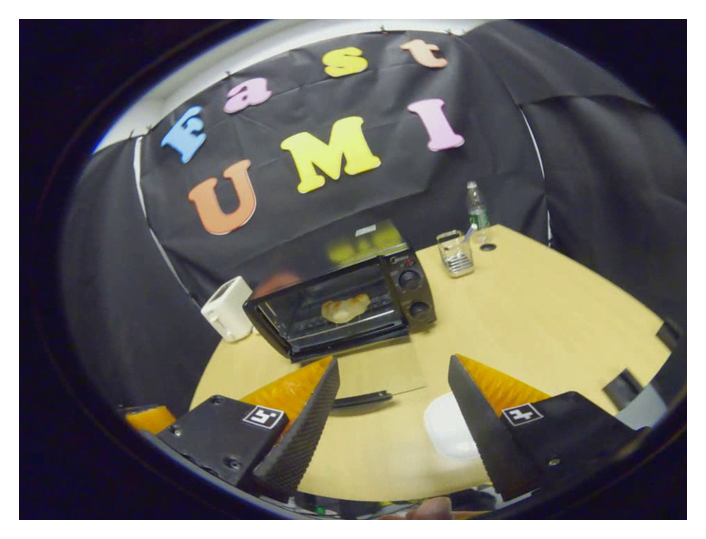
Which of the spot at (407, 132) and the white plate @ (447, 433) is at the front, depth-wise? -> white plate @ (447, 433)
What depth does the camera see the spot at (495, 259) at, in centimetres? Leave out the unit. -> 54.3
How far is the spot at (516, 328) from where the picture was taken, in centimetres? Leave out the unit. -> 31.3
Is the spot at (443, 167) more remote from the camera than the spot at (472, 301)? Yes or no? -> yes
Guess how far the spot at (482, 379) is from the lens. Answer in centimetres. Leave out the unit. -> 9.2
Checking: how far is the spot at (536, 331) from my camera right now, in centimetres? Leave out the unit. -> 28.1
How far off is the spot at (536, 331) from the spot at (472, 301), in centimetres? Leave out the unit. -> 17.3
